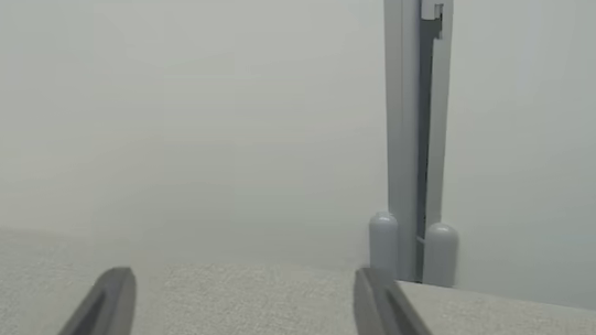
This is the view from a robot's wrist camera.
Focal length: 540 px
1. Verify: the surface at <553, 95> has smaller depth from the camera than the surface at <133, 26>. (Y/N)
Y
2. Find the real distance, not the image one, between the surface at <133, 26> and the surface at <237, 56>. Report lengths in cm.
15.5
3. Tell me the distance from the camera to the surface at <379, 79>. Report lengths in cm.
66.2
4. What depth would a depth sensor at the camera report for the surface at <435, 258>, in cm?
72.7
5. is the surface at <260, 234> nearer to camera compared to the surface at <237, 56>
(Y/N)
N
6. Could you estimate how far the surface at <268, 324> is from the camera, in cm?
37.7
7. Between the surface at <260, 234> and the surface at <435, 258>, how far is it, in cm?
26.2
